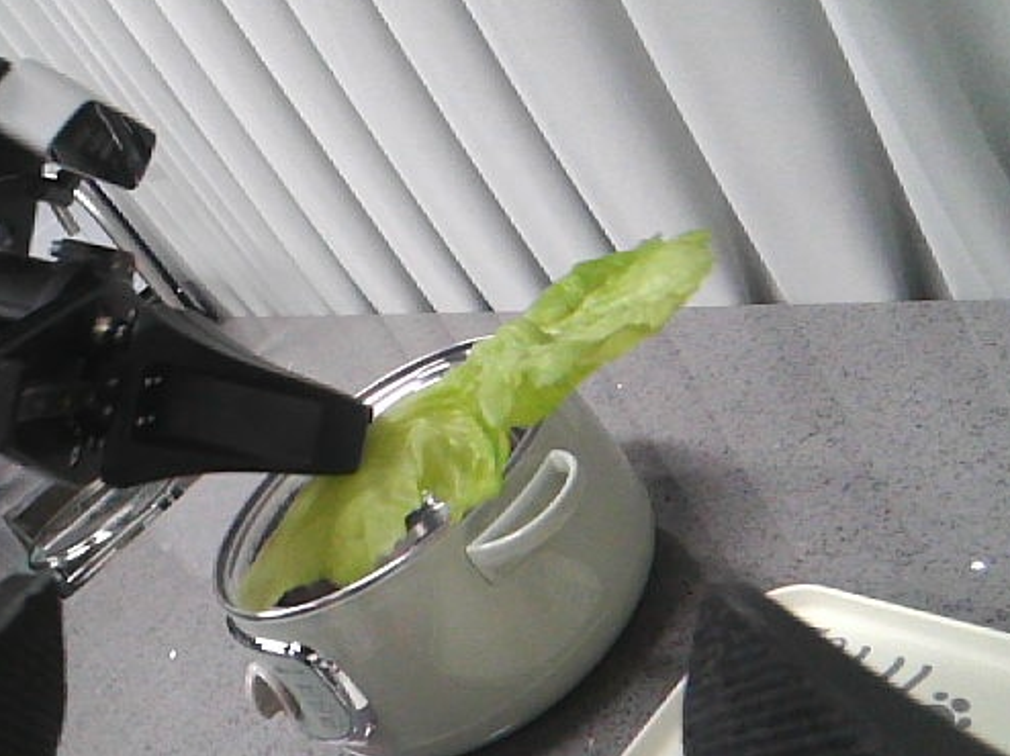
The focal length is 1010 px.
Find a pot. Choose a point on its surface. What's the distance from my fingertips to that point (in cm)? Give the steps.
Where the fingertips would meet: pixel (383, 655), depth ≈ 12.0 cm
Pot: pixel (422, 660), depth ≈ 50.1 cm
Forward = object depth − fingertip depth = 50.1 − 12.0 = 38.1 cm
Right of the fingertips ≈ 1.9 cm
Down from the fingertips ≈ 9.8 cm
Distance = √(forward² + right² + down²) = √(38.1² + 1.9² + 9.8²) = 39.4 cm
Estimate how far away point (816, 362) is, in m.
0.687
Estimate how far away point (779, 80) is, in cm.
62.7
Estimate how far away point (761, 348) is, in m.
0.745
